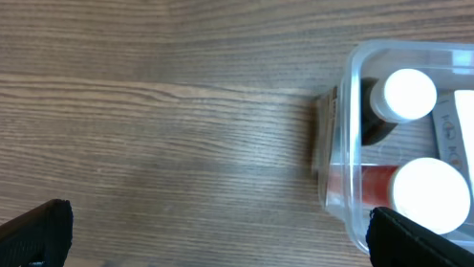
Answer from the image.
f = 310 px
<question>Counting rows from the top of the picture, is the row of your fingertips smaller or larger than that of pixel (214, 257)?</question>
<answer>The row number is smaller for the fingertips.</answer>
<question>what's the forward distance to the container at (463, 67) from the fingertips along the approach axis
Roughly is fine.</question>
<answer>I'd say 14 cm.</answer>
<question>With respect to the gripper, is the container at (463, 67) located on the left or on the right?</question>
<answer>Confirmed: right.</answer>
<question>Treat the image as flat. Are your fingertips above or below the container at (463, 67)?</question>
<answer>In the image, the fingertips are below the container at (463, 67).</answer>
